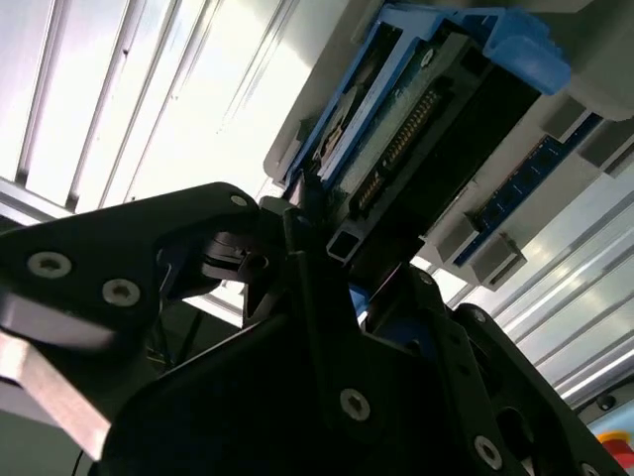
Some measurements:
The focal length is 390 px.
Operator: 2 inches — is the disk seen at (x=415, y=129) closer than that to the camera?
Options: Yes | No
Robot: No
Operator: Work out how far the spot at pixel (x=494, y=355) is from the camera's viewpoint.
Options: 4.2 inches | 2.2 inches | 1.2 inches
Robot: 4.2 inches
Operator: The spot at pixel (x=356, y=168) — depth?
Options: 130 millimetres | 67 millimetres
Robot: 130 millimetres
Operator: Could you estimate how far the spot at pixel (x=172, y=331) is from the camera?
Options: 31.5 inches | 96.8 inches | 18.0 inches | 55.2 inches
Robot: 55.2 inches
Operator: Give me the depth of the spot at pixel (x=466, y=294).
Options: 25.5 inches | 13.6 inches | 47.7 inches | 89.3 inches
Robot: 13.6 inches
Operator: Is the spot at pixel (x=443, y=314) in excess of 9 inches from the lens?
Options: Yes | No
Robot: No
